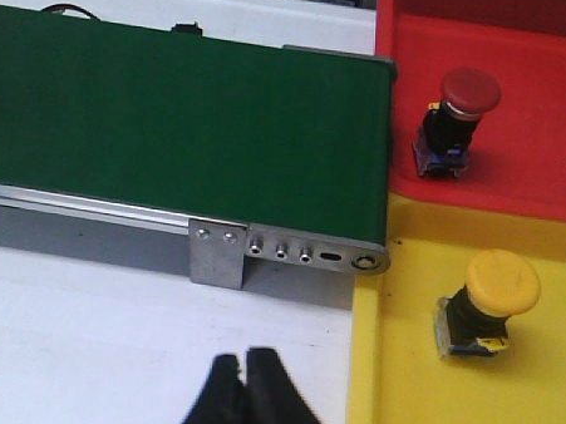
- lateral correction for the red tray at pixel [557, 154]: 0.24 m right
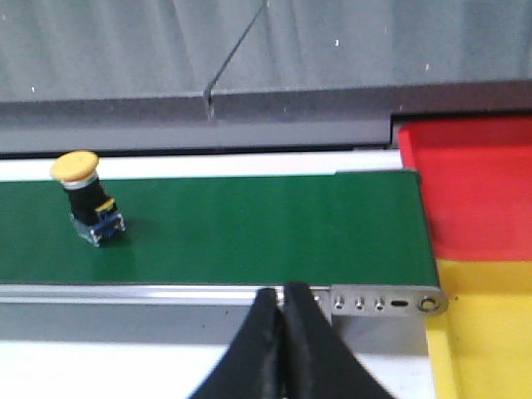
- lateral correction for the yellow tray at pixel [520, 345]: 0.18 m right
